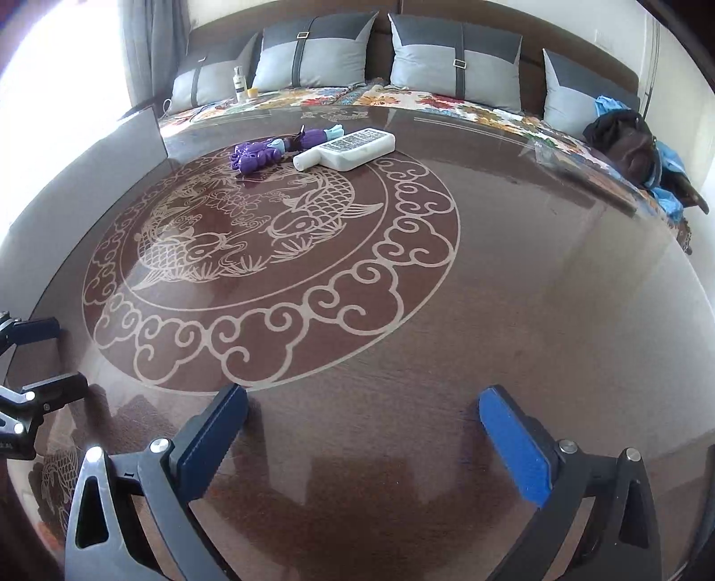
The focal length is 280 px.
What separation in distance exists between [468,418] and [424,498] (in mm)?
39

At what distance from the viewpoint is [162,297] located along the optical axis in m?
0.15

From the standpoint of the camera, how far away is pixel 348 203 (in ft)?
0.65

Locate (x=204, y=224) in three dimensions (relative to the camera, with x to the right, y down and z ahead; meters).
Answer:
(-0.127, -0.066, 0.189)

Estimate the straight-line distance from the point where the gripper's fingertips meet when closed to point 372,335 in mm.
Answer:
23

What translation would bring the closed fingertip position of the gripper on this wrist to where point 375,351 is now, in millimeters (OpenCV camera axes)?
(5, -16, -2)

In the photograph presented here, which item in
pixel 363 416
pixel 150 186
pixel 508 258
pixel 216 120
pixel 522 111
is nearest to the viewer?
pixel 363 416

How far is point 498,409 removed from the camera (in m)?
0.09

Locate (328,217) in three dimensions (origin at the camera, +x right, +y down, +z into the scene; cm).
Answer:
(-2.4, -6.3, 18.7)

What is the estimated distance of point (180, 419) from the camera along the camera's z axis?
4.05 inches

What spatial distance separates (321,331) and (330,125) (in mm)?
327

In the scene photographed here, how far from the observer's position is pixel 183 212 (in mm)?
203

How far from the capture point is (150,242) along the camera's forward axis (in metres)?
0.18

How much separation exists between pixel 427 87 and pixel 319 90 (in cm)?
42.8

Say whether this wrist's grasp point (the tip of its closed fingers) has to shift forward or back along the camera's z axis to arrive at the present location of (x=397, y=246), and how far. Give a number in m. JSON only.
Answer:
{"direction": "forward", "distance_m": 0.040}

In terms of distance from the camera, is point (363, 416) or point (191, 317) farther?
point (191, 317)

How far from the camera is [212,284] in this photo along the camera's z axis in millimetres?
152

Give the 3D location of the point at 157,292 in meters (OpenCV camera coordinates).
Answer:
(-0.138, -0.010, 0.149)

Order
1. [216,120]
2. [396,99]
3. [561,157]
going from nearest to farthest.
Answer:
[561,157]
[216,120]
[396,99]

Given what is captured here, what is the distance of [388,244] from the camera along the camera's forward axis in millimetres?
170

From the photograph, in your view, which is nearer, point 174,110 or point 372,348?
point 372,348

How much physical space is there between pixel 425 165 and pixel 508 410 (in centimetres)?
24.0

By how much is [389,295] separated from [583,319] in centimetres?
13.1

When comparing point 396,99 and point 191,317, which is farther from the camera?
point 396,99

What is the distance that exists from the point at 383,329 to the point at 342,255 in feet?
0.18

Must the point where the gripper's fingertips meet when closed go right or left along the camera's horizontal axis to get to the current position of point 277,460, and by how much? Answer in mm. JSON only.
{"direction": "left", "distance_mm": 36}

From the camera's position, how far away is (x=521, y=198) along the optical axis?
21.7cm
